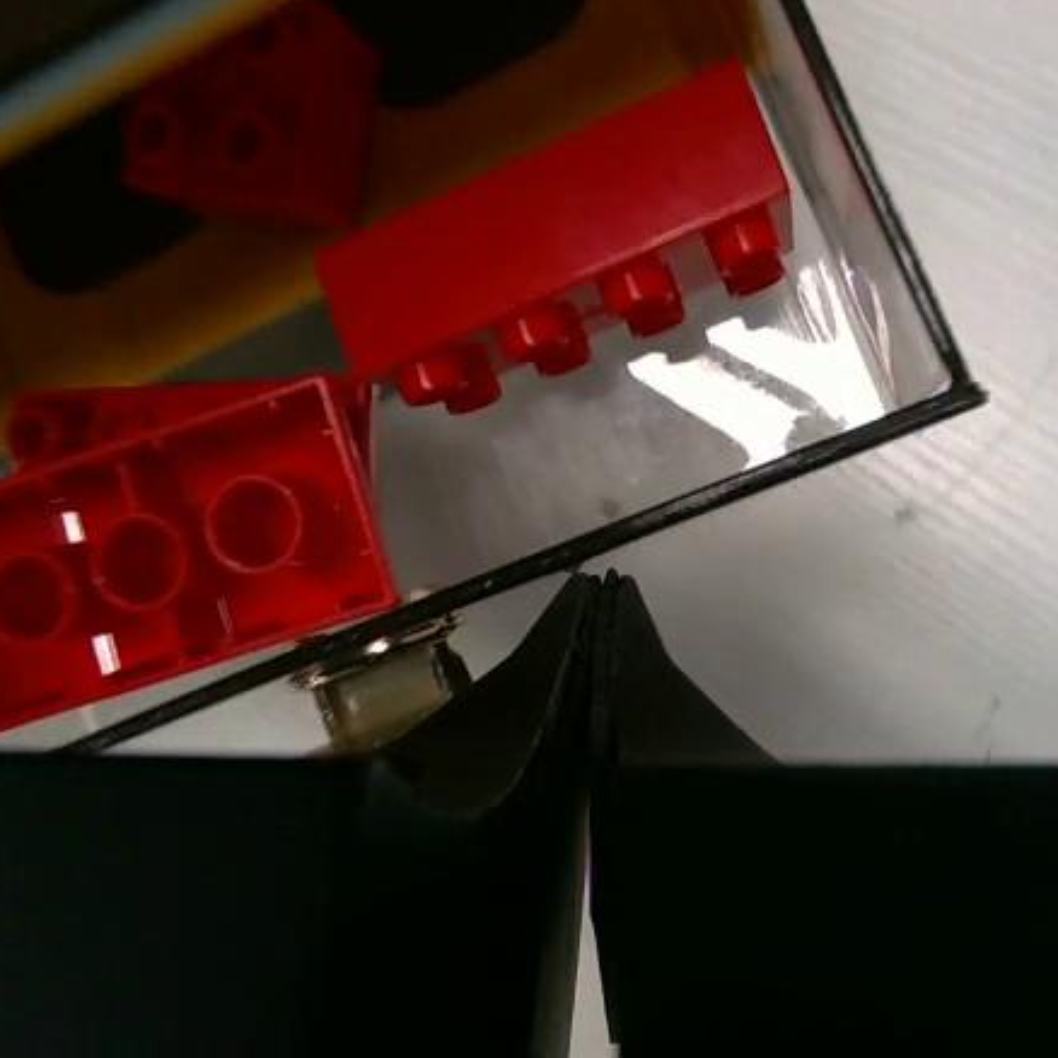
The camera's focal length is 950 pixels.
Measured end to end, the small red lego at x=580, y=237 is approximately 2.4 in.
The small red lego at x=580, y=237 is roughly 1.0 in across.
